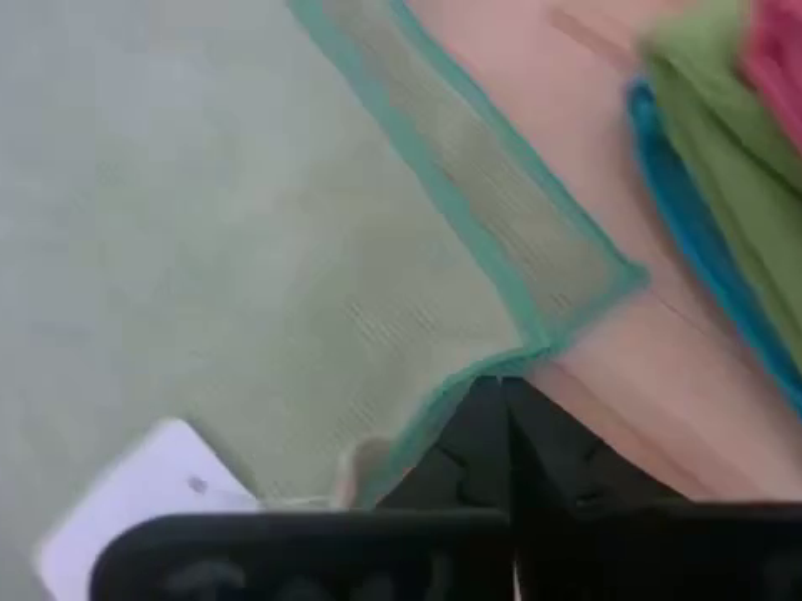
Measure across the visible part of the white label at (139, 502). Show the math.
Actual size ≈ 5.5 cm
Opposite edges: (34, 557), (219, 461)
Apparent size = √((219 - 34)² + (557 - 461)²) = 208 px
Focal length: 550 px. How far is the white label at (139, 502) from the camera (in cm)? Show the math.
Depth = focal length · actual size / apparent size = 550 · 5.5 / 208 = 14.5 cm
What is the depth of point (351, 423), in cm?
14.1
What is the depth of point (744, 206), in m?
0.115
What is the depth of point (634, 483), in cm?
6.4
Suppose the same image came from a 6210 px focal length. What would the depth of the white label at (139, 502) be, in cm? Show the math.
Depth = focal length · actual size / apparent size = 6210 · 5.5 / 208 = 164.2 cm
